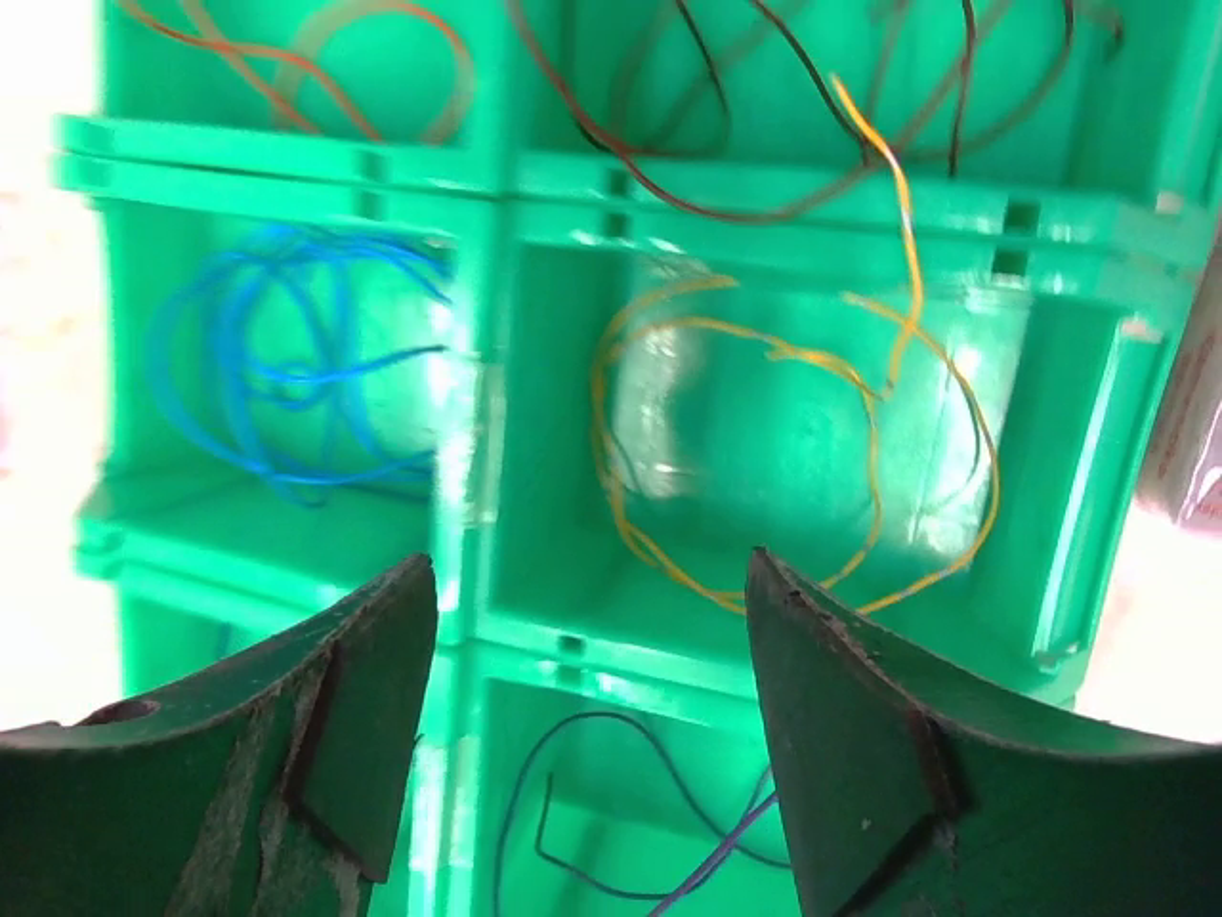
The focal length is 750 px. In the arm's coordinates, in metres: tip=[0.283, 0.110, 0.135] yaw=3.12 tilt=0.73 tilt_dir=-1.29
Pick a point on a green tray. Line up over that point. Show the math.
Green tray: at (749, 444)
Spot straight below the gripper: (683, 462)
Gap right in the picture ≈ 0.023 m
Gap up in the picture ≈ 0.008 m
Picture right, in the arm's axes = (cos(yaw), sin(yaw)) = (cos(3.12), sin(3.12)) = (-1.000, 0.022)
Picture up, in the arm's axes = (-sin(yaw), cos(yaw)) = (-0.022, -1.000)
Move = gap right × picture right + gap up × picture up = 0.023 × (-1.000, 0.022) + 0.008 × (-0.022, -1.000) = (-0.023, -0.007) m
New position = tip + move = (0.283, 0.110) + (-0.023, -0.007) = (0.260, 0.103) m
Length of the move = √((-0.023)² + (-0.007)²) = 0.024 m
Lined up before moving (within 0.02 m)? 0.024 ≥ 0.02, so no
